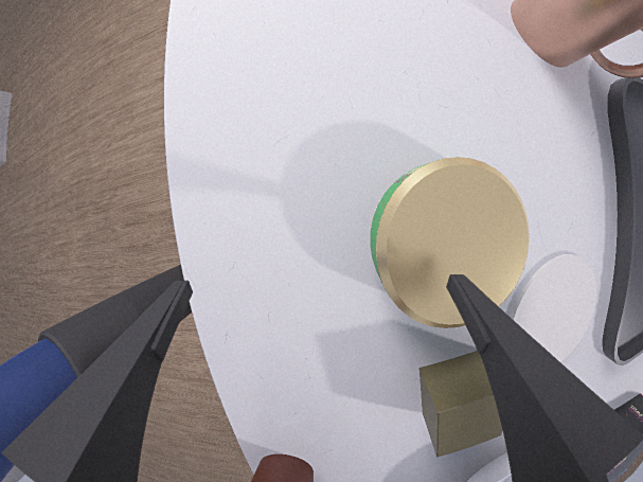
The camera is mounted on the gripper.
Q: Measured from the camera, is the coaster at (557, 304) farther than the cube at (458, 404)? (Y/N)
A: Y
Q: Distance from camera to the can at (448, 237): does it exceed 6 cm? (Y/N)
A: Y
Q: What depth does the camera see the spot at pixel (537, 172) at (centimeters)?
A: 13.9 cm
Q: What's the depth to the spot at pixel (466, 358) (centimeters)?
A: 15.6 cm
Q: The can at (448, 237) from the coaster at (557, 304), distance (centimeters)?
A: 13.0 cm
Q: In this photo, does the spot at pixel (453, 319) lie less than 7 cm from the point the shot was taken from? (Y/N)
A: N
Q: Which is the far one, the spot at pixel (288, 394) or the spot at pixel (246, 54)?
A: the spot at pixel (288, 394)
